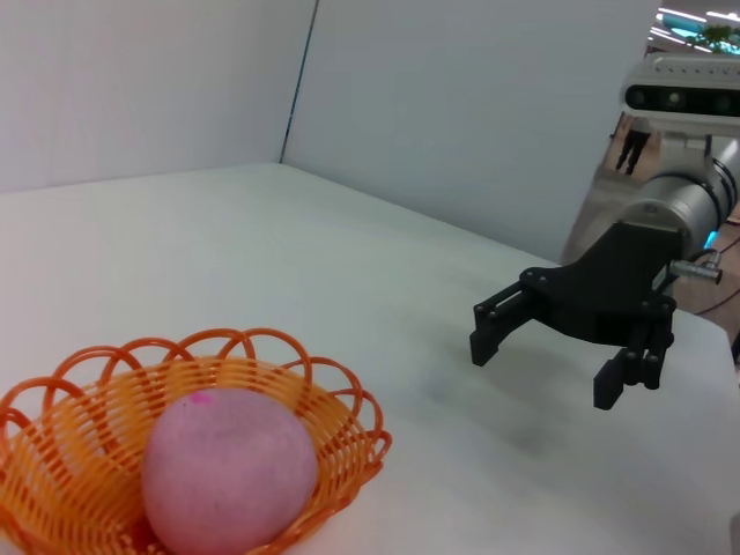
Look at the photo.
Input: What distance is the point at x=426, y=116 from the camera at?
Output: 83.0 cm.
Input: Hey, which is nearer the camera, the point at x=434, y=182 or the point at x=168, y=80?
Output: The point at x=168, y=80.
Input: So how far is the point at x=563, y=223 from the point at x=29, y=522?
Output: 68.3 cm.
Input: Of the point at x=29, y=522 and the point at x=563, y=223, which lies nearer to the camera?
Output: The point at x=29, y=522.
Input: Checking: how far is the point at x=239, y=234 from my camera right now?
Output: 60.1 cm.
